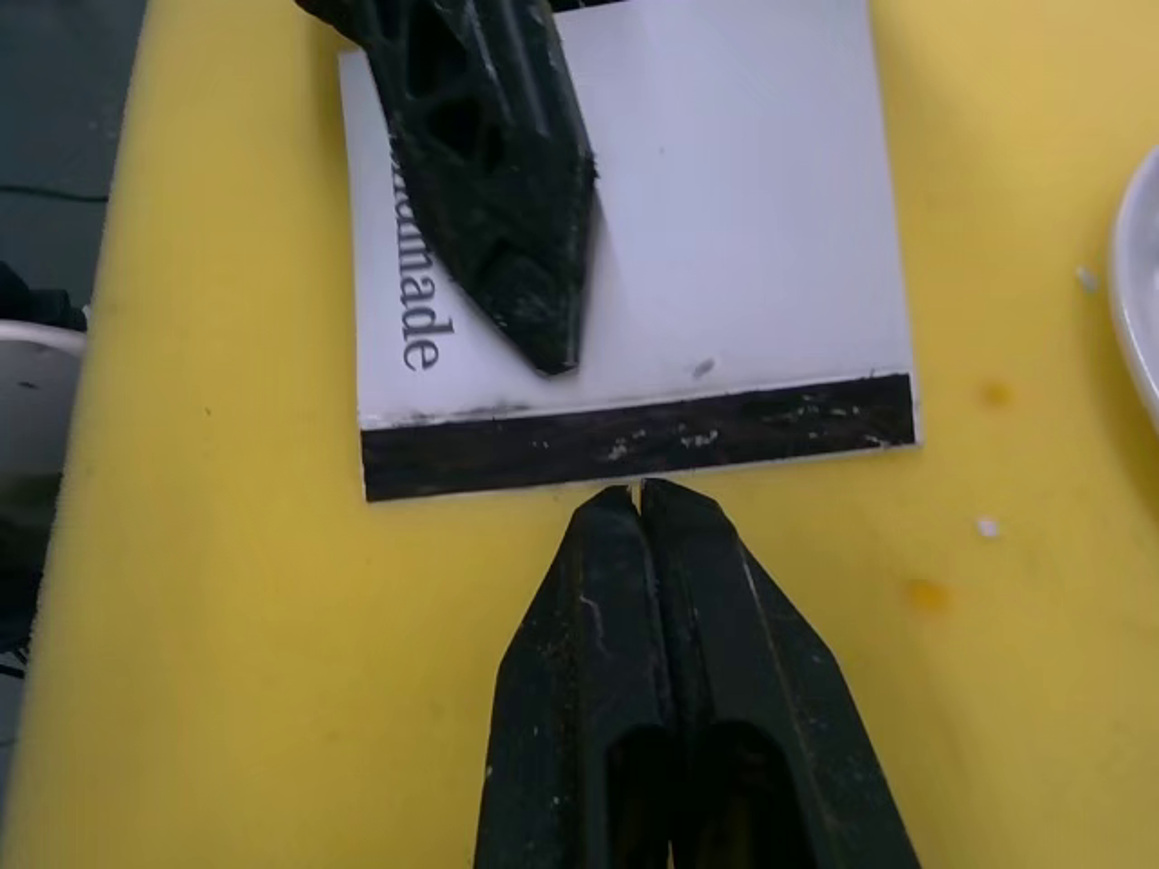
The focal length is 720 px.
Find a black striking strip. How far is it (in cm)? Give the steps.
Location: (852, 415)
Endpoints: (365, 468), (912, 409)
Apparent span = √((912 − 365)² + (468 − 409)²) = 550 px
Physical span ≈ 8.5 cm
Depth = focal length × physical span / apparent span = 720 × 8.5 / 550 = 11.1 cm
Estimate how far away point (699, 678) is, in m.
0.063
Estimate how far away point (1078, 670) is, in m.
0.103
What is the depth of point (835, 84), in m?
0.116
